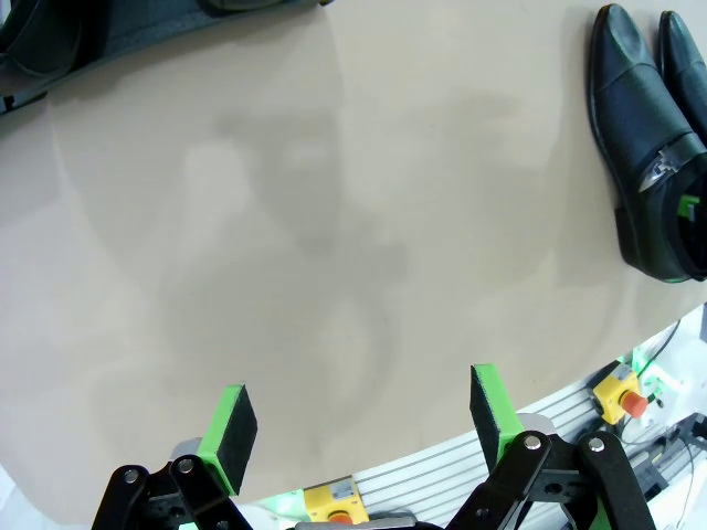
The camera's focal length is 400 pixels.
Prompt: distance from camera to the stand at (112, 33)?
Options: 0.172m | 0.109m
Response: 0.172m

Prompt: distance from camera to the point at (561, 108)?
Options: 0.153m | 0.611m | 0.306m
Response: 0.306m

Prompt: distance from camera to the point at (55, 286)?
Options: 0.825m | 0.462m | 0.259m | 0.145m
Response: 0.259m

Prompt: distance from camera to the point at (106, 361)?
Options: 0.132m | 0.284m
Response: 0.284m

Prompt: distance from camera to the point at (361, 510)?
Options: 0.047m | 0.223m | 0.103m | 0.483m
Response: 0.483m

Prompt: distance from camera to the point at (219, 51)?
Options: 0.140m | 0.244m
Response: 0.244m

